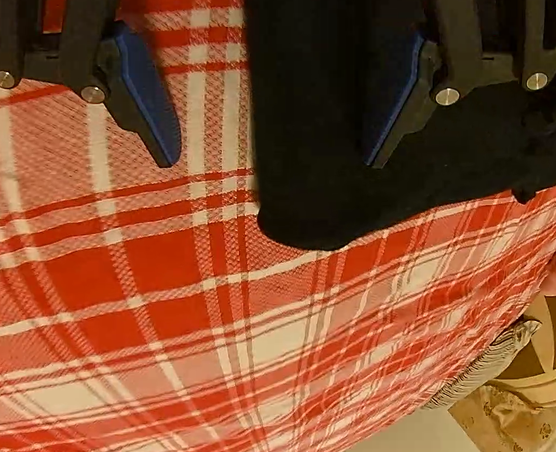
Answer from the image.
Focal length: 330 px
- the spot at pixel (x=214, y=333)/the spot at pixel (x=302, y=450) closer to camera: The spot at pixel (x=214, y=333).
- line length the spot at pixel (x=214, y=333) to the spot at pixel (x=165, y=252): 74 millimetres.
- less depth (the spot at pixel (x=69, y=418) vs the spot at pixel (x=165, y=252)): The spot at pixel (x=165, y=252).
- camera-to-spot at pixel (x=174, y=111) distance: 111 millimetres.
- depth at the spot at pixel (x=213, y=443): 327 millimetres.
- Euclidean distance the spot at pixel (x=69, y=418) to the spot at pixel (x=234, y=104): 246 millimetres.
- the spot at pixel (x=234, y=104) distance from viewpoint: 123 millimetres.
